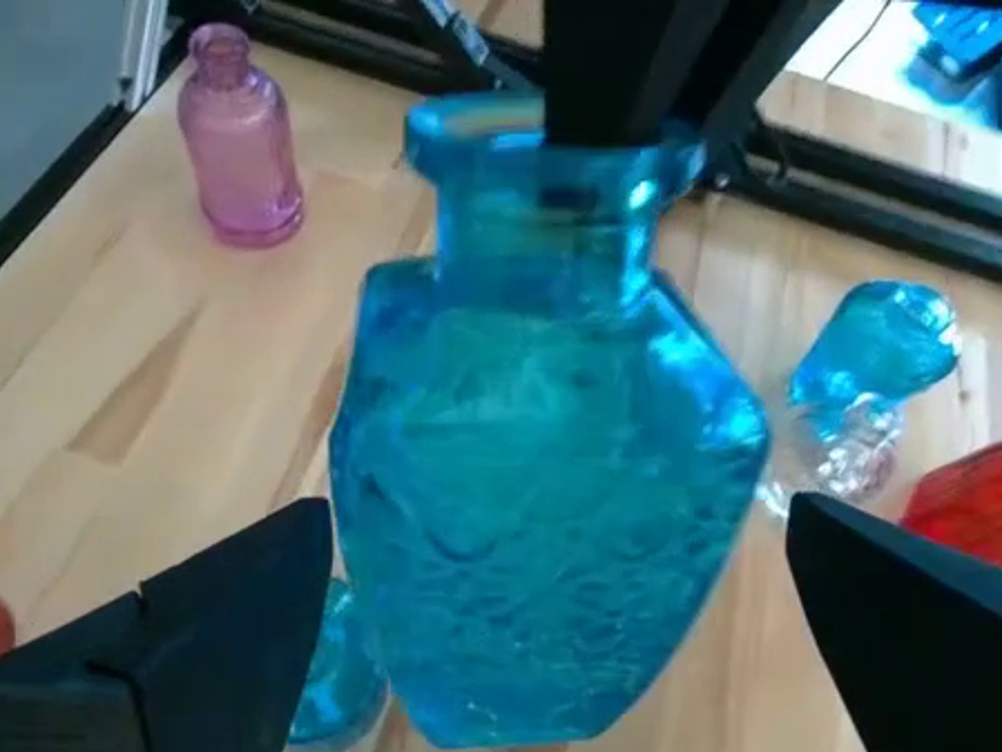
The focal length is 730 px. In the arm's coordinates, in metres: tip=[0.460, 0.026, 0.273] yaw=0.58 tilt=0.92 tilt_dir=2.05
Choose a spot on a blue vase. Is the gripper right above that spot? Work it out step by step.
Blue vase: pixel (552, 431)
Spot straight below the gripper: (564, 524)
Error right in the image ~ -0.006 m
Error up in the image ~ 0.004 m
Image right, in the arm's axes = (cos(yaw), sin(yaw)) = (cos(0.58), sin(0.58)) = (0.836, 0.548)
Image up, in the arm's axes = (-sin(yaw), cos(yaw)) = (-0.548, 0.836)
Move = error right * image right + error up * image up = -0.006 * (0.836, 0.548) + 0.004 * (-0.548, 0.836) = (-0.007, 0.000) m
Goal = tip + move = (0.460, 0.026) + (-0.007, 0.000) = (0.453, 0.026) m
Distance to move = sqrt((-0.007)**2 + 0.000**2) = 0.007 m
Lined up (within 0.02 m)? 0.007 < 0.02, so yes
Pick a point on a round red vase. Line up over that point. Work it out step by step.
Round red vase: pixel (994, 505)
Spot straight below the gripper: (564, 524)
Error right in the image ~ 0.287 m
Error up in the image ~ 0.115 m
Image right, in the arm's axes = (cos(yaw), sin(yaw)) = (cos(0.58), sin(0.58)) = (0.836, 0.548)
Image up, in the arm's axes = (-sin(yaw), cos(yaw)) = (-0.548, 0.836)
Move = error right * image right + error up * image up = 0.287 * (0.836, 0.548) + 0.115 * (-0.548, 0.836) = (0.177, 0.253) m
Goal = tip + move = (0.460, 0.026) + (0.177, 0.253) = (0.637, 0.279) m
Distance to move = sqrt(0.177**2 + 0.253**2) = 0.309 m
Already lined up (within 0.02 m)? 0.309 >= 0.02, so no
